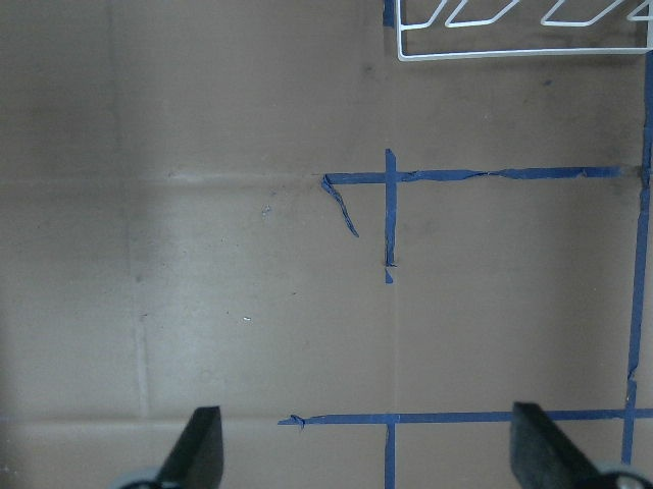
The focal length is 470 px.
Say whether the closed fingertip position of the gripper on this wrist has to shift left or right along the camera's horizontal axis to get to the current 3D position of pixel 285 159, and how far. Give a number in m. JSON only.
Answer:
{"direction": "left", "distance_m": 0.053}

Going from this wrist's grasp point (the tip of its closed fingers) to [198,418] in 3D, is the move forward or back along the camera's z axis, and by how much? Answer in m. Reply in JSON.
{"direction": "back", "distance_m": 0.022}

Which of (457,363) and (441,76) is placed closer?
(441,76)

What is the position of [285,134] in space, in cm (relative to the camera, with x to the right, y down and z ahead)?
(-4.1, -10.3, 44.3)

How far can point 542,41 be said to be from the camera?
16.88 inches

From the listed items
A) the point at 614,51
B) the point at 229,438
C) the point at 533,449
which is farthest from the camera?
the point at 229,438

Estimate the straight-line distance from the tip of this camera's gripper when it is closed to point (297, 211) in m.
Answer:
0.309

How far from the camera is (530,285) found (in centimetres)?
46.0

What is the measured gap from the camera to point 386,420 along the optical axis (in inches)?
18.89

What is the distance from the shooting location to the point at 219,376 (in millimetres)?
476

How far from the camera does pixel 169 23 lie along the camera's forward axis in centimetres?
43.1

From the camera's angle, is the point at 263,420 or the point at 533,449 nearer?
the point at 533,449

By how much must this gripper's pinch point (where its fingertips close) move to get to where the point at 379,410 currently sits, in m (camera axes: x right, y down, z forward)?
(0.039, 0.110, 0.319)

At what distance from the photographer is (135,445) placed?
48.7cm

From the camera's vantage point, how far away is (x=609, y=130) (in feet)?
1.444

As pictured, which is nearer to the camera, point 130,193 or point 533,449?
point 533,449

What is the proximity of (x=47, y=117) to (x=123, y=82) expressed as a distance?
0.265 feet

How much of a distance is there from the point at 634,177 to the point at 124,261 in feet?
1.615

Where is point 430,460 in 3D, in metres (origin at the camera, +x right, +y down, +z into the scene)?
(0.104, 0.222, 0.486)

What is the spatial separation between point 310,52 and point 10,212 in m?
0.325

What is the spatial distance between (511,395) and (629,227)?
0.199m

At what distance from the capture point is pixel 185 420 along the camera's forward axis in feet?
1.584

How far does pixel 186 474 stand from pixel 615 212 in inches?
18.30

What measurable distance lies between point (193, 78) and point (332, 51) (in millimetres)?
130

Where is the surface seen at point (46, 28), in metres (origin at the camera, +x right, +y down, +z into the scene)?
(-0.259, -0.199, 0.432)

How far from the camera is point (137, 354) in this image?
47.4 cm

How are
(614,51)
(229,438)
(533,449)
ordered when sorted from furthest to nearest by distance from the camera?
(229,438), (614,51), (533,449)
